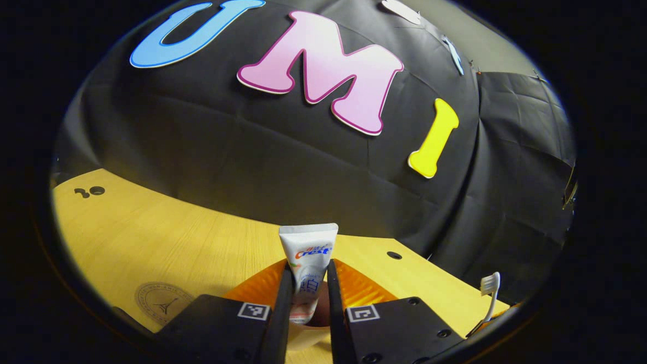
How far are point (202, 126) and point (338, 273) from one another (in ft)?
1.20

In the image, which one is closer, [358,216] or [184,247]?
[184,247]

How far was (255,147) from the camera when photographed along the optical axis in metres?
0.34

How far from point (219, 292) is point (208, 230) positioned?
7.03 inches

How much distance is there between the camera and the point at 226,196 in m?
0.37

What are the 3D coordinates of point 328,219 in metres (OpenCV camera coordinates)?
(0.015, 0.117, 0.479)

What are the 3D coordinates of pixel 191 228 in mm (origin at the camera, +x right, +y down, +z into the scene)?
(-265, 107, 271)

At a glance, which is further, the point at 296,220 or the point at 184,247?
the point at 296,220

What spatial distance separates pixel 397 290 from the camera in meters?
0.28

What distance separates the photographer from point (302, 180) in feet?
1.32

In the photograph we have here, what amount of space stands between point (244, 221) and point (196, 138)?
0.26 meters

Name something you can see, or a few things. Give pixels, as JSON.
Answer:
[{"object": "table", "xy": [144, 240]}]

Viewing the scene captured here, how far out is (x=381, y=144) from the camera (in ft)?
1.40

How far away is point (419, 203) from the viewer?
0.57 m

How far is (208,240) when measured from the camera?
0.872 ft

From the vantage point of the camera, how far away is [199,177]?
0.33 m

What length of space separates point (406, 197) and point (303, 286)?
0.51 m

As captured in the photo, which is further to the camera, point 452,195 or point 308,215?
point 452,195
